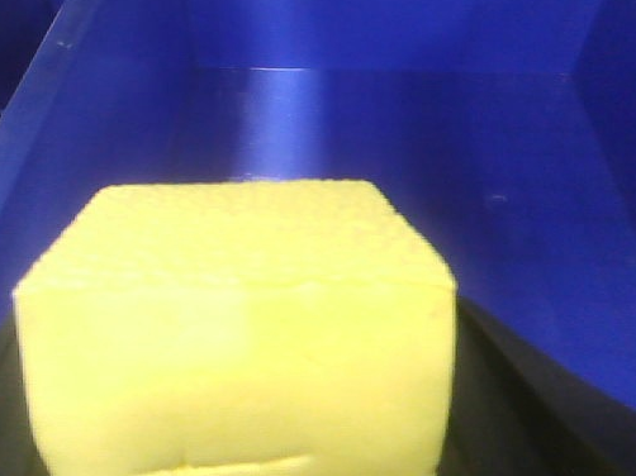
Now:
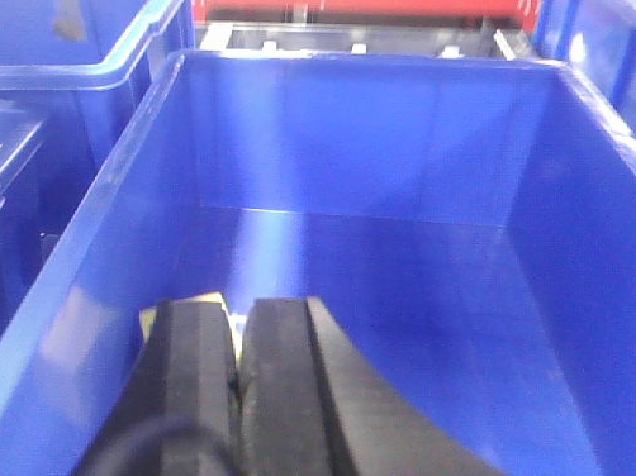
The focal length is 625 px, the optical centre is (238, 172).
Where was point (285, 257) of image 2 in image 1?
[302, 126]
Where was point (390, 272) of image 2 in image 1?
[430, 139]
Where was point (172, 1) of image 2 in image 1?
out of view
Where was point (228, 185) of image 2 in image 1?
[230, 39]
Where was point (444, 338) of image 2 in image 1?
[497, 219]
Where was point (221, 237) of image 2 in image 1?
[223, 104]
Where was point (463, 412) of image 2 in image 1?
[523, 309]
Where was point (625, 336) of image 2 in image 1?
out of view
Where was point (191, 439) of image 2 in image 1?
moved
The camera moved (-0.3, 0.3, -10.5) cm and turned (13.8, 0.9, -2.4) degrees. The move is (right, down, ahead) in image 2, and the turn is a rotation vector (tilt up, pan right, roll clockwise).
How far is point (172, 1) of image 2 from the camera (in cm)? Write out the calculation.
In image 1: out of view, so can't triangulate
Estimated depth ≈ 64.9 cm
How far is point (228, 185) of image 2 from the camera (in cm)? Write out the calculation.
In image 1: (230, 39)
Lens distortion: small
With the camera's turn undone = (230, 39) rotated by (-13.8, -0.9, 2.4) degrees = (223, 191)
Shift in y = 191 − 185 = 6 px, too small to triangulate
Estimated depth ≈ 64.1 cm
